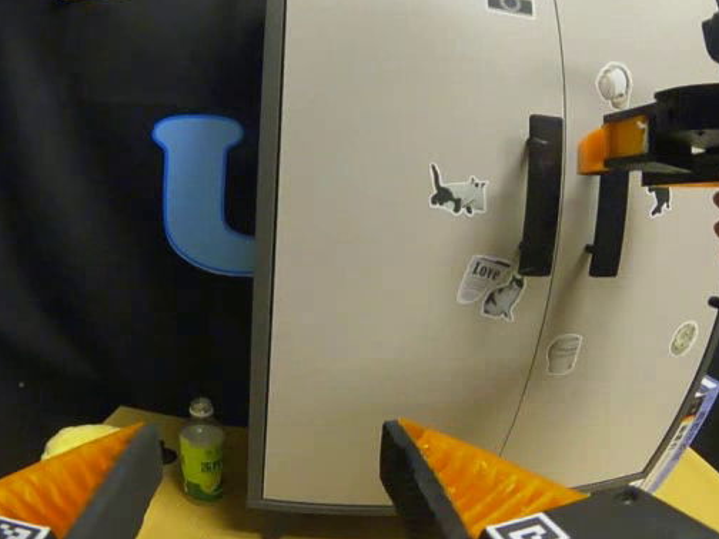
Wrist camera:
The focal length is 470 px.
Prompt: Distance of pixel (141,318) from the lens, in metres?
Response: 0.765 metres

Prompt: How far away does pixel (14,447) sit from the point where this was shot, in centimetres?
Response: 76.6 centimetres

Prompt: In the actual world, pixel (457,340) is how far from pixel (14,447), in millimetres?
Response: 1021 millimetres

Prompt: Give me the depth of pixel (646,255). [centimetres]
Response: 39.1 centimetres

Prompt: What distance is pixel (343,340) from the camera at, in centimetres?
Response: 40.0 centimetres

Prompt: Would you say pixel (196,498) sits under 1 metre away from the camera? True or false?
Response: true

